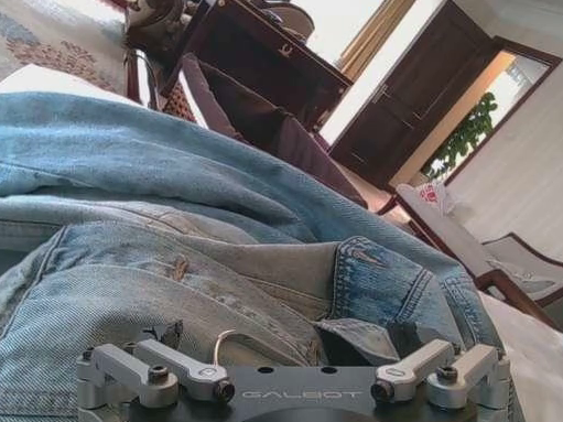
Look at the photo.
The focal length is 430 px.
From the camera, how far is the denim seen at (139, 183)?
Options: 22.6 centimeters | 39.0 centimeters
39.0 centimeters
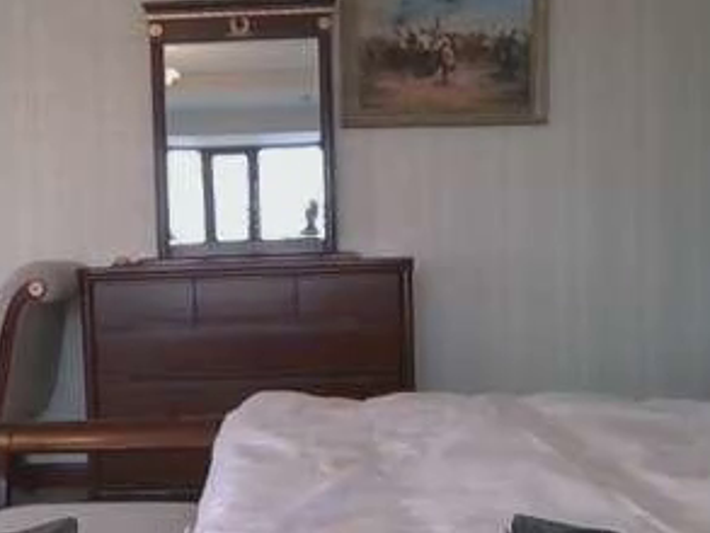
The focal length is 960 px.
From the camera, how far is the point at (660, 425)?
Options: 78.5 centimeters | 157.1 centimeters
157.1 centimeters
